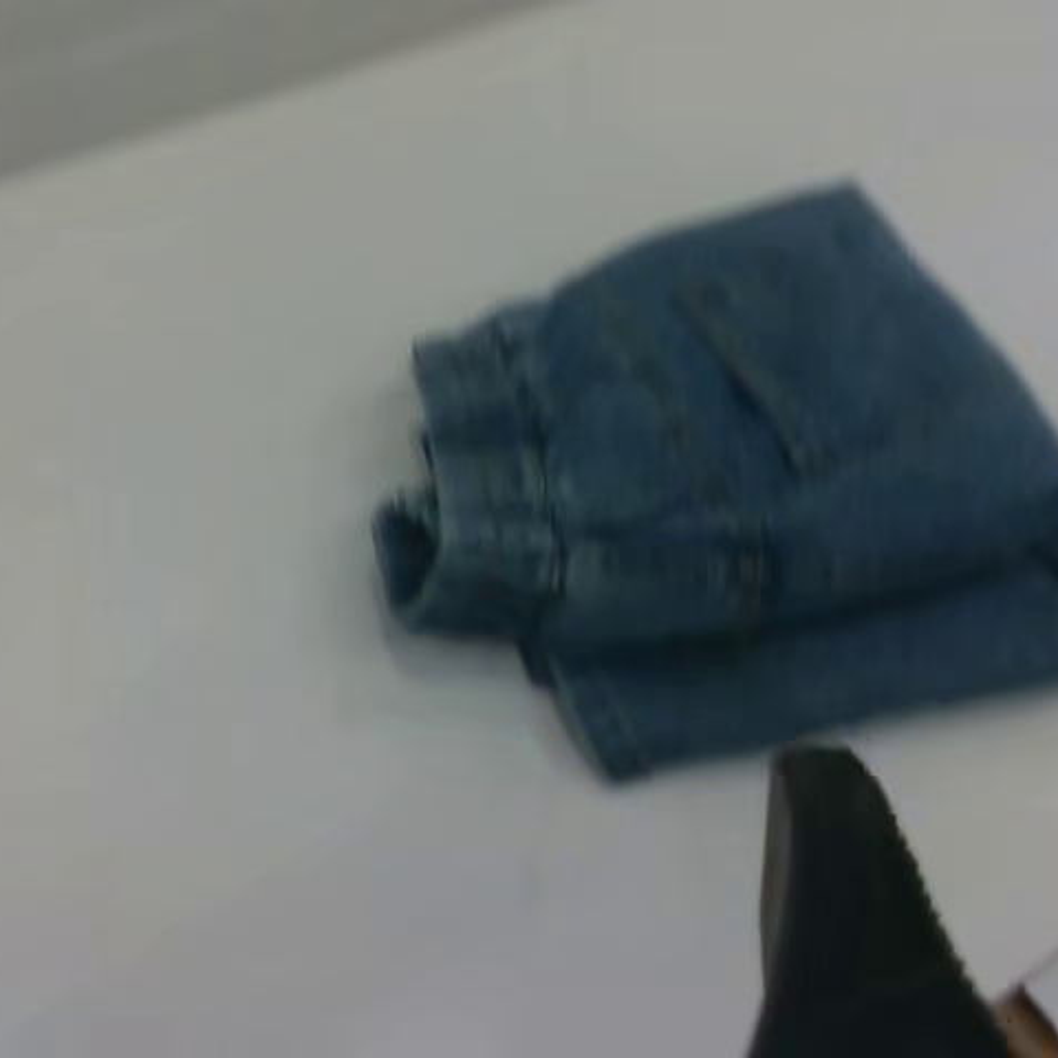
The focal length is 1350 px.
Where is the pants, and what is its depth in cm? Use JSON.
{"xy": [754, 461], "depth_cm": 51.7}
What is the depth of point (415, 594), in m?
0.515
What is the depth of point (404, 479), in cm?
56.7
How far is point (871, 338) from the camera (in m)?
0.564
